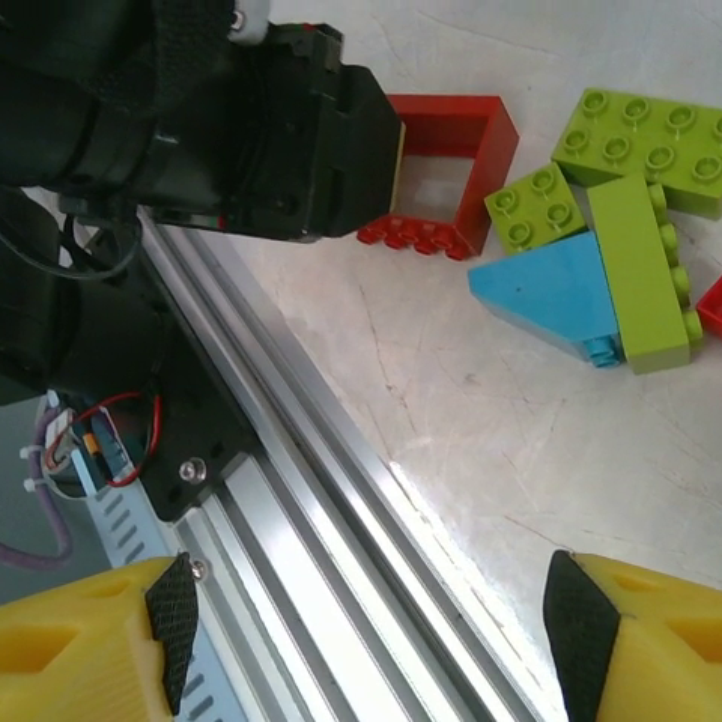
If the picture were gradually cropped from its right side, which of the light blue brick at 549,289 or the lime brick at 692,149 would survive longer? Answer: the light blue brick
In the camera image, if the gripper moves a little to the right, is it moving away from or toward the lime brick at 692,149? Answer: toward
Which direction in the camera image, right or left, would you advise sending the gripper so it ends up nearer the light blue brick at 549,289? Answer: right
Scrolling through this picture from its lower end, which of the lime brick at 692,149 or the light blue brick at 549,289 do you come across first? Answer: the light blue brick
